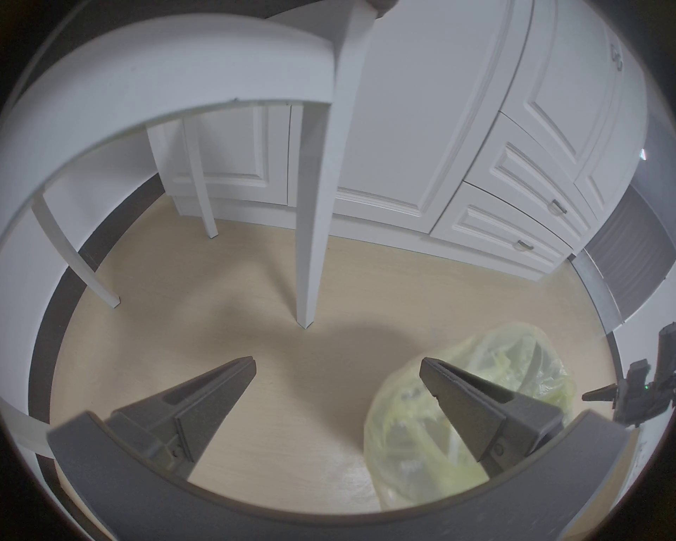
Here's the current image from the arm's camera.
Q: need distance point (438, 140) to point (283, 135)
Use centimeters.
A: 32 centimetres
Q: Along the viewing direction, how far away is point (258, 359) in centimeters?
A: 30 centimetres
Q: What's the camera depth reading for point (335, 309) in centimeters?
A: 39 centimetres
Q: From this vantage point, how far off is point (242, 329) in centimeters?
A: 32 centimetres
